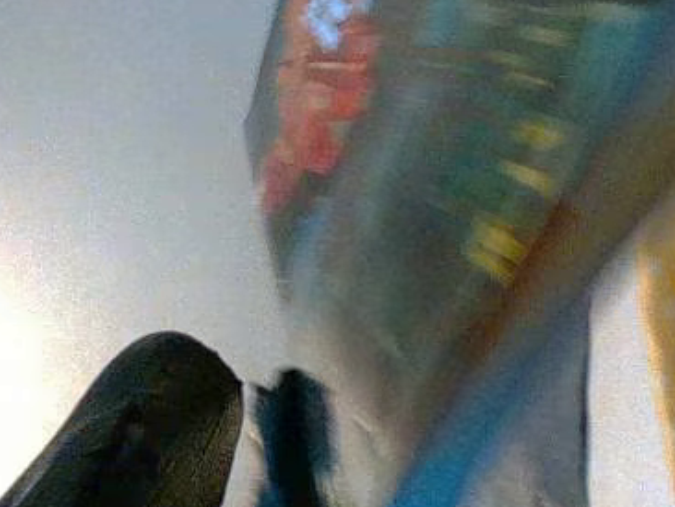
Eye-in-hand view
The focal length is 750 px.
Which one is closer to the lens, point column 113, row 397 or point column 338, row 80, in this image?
point column 113, row 397
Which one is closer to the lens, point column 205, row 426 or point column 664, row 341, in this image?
point column 205, row 426
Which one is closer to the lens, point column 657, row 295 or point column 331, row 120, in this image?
point column 331, row 120
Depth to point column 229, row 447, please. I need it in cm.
10.2
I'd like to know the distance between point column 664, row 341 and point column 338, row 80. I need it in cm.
28.1
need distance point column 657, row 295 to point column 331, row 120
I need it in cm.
28.4
